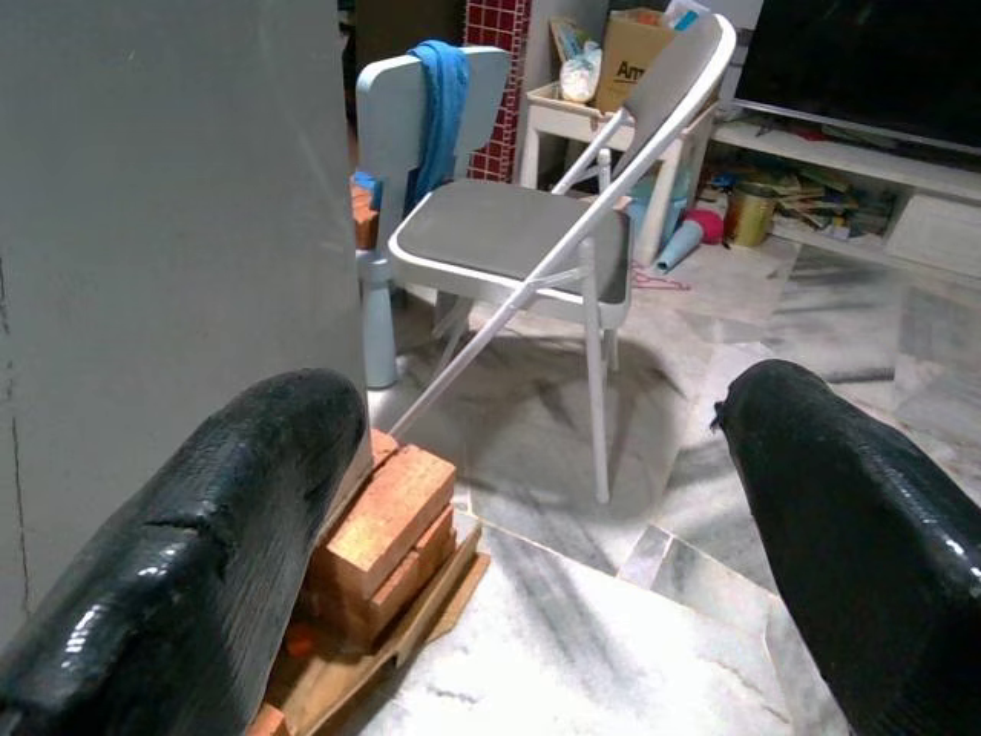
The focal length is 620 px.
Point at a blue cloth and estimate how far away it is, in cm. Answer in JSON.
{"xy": [445, 62], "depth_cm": 97.5}
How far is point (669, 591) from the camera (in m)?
0.947
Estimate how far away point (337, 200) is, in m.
0.586
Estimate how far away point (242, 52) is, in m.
0.424
